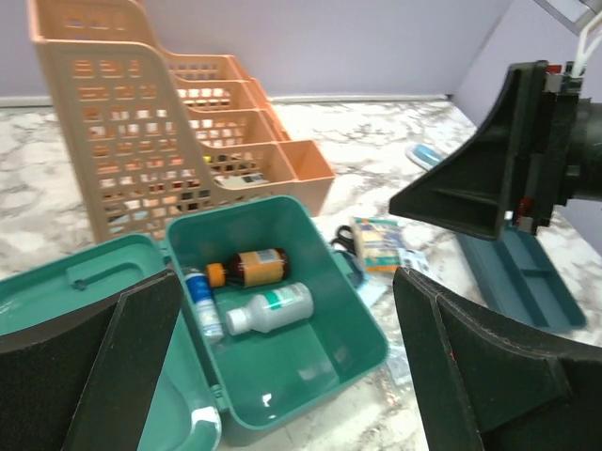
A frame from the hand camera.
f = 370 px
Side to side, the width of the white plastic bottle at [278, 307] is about 4.2 cm.
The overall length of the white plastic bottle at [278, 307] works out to 10.3 cm.
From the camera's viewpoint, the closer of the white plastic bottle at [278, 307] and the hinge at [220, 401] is the hinge.
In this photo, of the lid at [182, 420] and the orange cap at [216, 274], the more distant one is the orange cap.
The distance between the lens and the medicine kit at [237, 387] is 40.2 cm.
